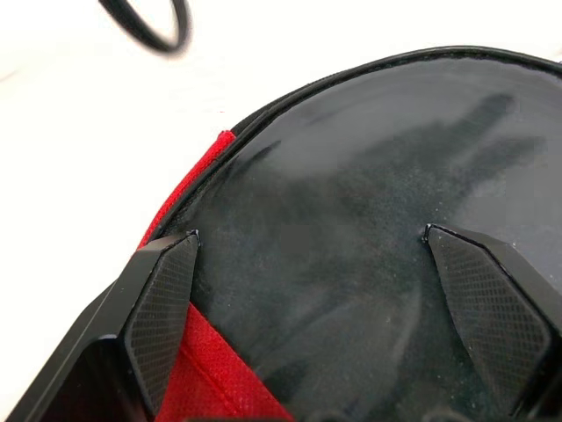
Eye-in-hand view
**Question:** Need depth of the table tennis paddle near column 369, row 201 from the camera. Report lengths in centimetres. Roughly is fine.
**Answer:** Around 11 centimetres.

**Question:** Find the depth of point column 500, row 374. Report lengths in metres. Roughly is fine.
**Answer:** The depth is 0.07 metres.

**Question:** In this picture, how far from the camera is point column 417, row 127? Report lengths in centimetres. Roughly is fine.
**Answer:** Depth: 12 centimetres.

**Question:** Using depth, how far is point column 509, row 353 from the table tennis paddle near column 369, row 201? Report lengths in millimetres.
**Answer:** 55 millimetres or so.

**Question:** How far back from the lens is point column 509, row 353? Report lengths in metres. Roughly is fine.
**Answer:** Close to 0.07 metres.

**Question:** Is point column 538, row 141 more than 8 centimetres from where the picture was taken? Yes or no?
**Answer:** Yes.

